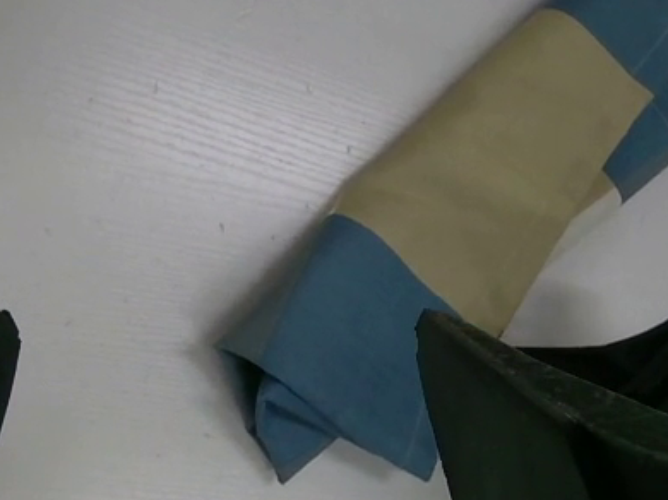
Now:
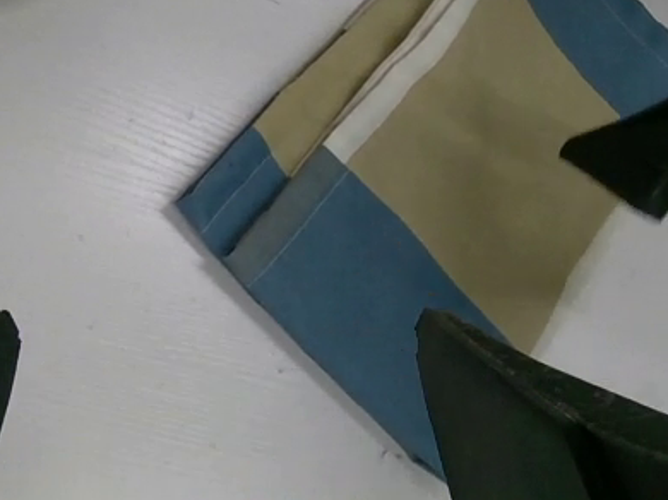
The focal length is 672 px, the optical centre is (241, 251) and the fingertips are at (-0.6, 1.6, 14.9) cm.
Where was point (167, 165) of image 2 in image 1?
[134, 145]
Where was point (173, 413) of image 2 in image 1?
[163, 405]
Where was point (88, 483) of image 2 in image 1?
[79, 483]
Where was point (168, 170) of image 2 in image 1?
[136, 150]
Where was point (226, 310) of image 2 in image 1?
[212, 294]
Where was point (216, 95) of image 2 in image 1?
[181, 64]
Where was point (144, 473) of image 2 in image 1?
[137, 468]
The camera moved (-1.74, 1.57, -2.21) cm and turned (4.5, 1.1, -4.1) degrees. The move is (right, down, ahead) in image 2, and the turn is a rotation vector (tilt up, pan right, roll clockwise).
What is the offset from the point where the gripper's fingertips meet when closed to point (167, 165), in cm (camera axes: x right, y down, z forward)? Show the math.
In image 1: (134, 145)
Lens distortion: small
Without the rotation = (134, 145) rotated by (-4.5, -1.1, 4.1) degrees = (128, 190)
Disparity in x = 128 - 167 = -39 px
Pixels from centre = 128 - 241 = -113 px
Depth = (focal length · move right - pixels from centre · move ahead) / disparity = (672 · (-1.74) - (-113) · (-2.21)) / (-39) = (-1169.28 - 249.73) / (-39) = -1419.01 / (-39) = 36.4 cm
Right of the camera = (x - centre x) · depth / focal length = (167 - 241) · 36.4 / 672 = -4.0 cm
Down from the camera = (y - centre y) · depth / focal length = (165 - 251) · 36.4 / 672 = -4.7 cm
From the fingertips = (right, down, depth) - fingertips = (-4.0, -4.7, 36.4) - (-0.6, 1.6, 14.9) = (-3.4, -6.3, 21.5) cm
Between the fingers? no
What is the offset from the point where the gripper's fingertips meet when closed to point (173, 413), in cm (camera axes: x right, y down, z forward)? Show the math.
In image 1: (163, 405)
Lens distortion: small
Without the rotation = (163, 405) rotated by (-4.5, -1.1, 4.1) degrees = (135, 455)
Disparity in y = 455 - 413 = 42 px
Pixels from centre = 455 - 251 = 204 px
Depth = (focal length · move down - pixels from centre · move ahead) / disparity = (672 · 1.57 - 204 · (-2.21)) / 42 = (1055.04 - (-450.84)) / 42 = 1505.88 / 42 = 35.9 cm
Right of the camera = (x - centre x) · depth / focal length = (173 - 241) · 35.9 / 672 = -3.6 cm
Down from the camera = (y - centre y) · depth / focal length = (413 - 251) · 35.9 / 672 = 8.7 cm
From the fingertips = (right, down, depth) - fingertips = (-3.6, 8.7, 35.9) - (-0.6, 1.6, 14.9) = (-3.0, 7.1, 21.0) cm
Between the fingers? no
